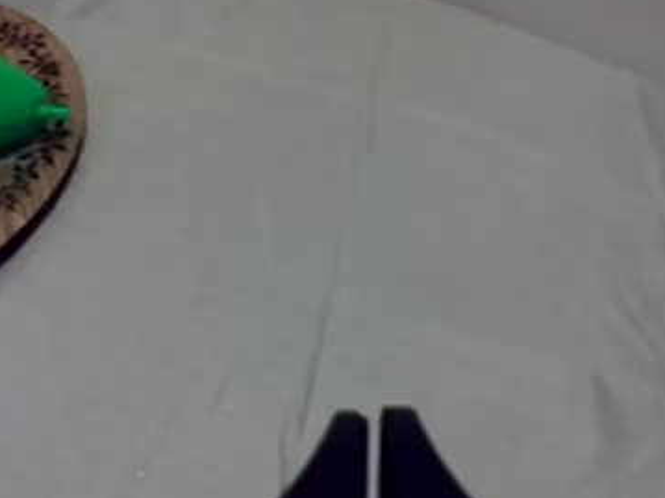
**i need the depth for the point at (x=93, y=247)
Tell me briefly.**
I'd estimate 34.0 centimetres.

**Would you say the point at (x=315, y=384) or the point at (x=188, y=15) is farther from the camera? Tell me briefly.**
The point at (x=188, y=15) sits farther back.

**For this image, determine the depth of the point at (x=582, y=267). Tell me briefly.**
Close to 39.4 centimetres.

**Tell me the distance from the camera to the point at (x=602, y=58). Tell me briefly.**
I'd say 60.1 centimetres.

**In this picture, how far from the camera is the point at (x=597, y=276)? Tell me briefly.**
Estimated at 38.9 centimetres.

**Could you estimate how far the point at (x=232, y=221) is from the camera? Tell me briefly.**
I'd say 36.8 centimetres.

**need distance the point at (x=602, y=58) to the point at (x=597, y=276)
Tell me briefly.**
About 29.8 centimetres, straight-line.

